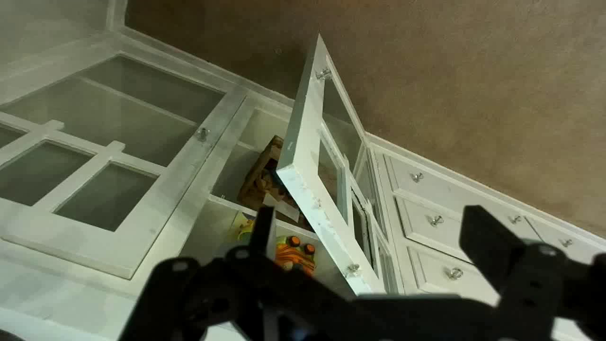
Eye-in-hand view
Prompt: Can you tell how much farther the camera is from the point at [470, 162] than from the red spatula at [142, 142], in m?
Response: Not in the image

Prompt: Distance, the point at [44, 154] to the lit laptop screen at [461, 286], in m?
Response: Not in this picture

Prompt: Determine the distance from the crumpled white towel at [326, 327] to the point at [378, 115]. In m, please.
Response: Not found

Prompt: Locate the open cabinet door with one point.
Response: [310, 196]

